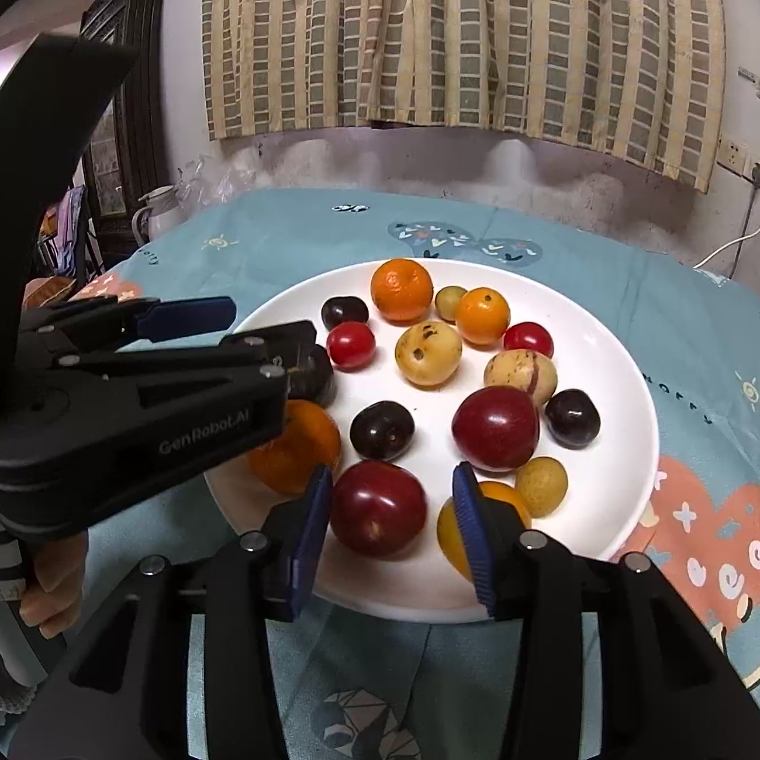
Is the red apple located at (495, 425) narrow enough to be grasped by fingers that can open only to 2.3 inches? (yes/no)
Yes

In the image, to move the white plate located at (417, 587) to the red apple, is the direction down or up?
up

